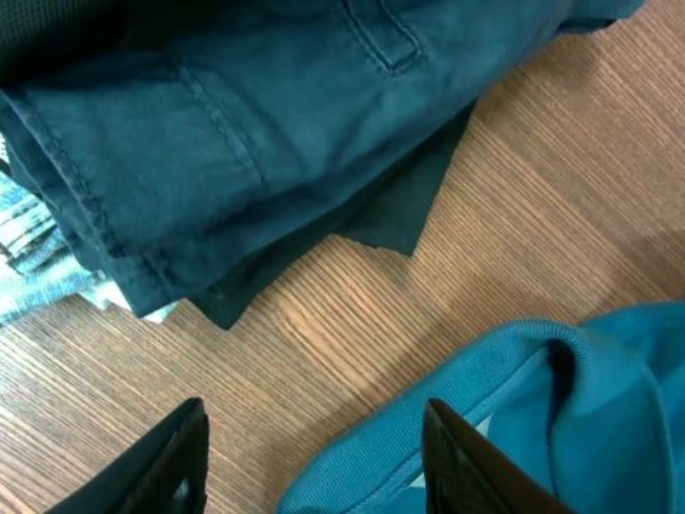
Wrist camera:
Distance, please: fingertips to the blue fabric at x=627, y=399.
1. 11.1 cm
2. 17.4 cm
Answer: 2.
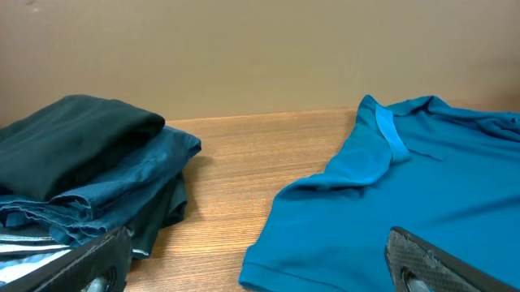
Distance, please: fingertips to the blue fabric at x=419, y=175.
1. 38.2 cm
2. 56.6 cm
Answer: 1.
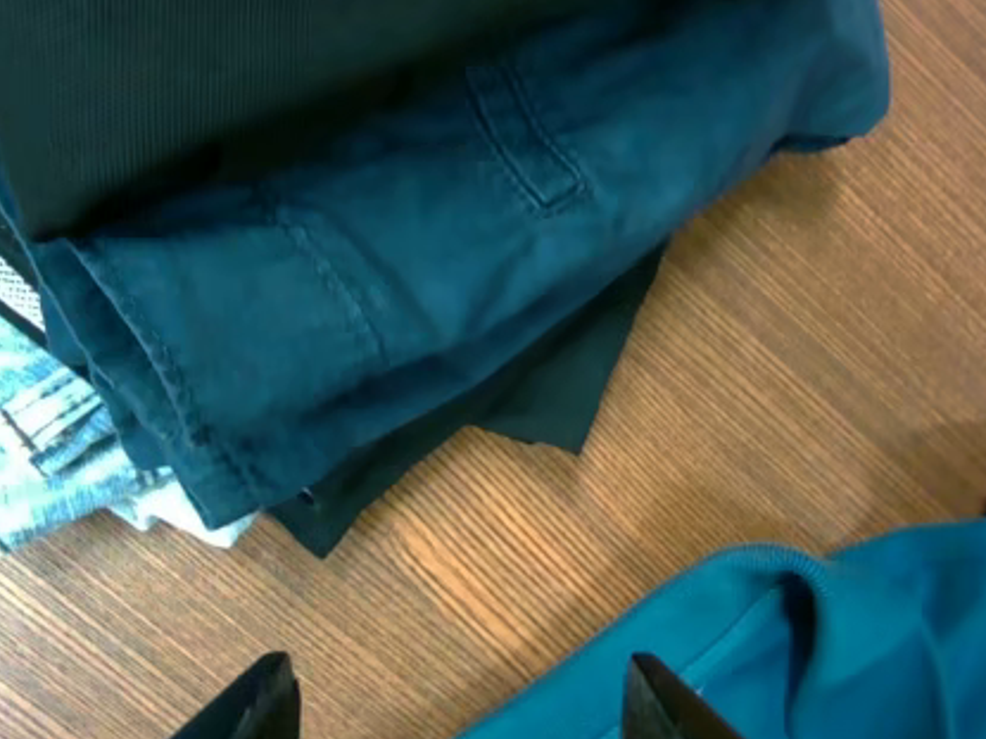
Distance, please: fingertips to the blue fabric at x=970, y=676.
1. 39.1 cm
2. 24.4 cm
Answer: 2.
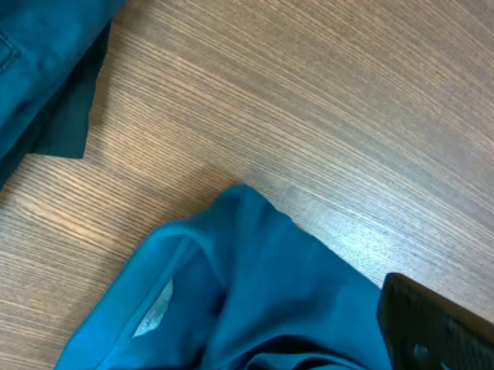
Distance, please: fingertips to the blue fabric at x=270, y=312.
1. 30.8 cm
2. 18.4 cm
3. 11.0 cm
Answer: 2.
